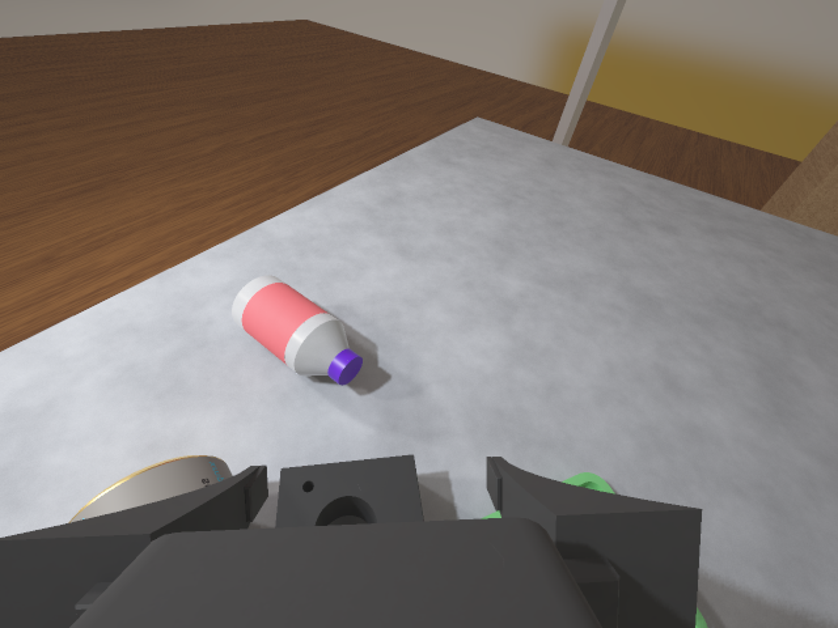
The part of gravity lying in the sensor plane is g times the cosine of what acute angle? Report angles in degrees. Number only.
45

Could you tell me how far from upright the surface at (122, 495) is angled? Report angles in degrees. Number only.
87

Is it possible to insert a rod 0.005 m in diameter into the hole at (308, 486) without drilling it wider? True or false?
true

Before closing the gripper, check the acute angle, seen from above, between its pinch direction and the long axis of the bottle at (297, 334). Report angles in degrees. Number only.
40

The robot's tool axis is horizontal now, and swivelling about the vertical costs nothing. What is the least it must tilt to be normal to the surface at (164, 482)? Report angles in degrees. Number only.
69

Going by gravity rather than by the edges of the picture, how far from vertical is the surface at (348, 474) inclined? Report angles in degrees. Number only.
90

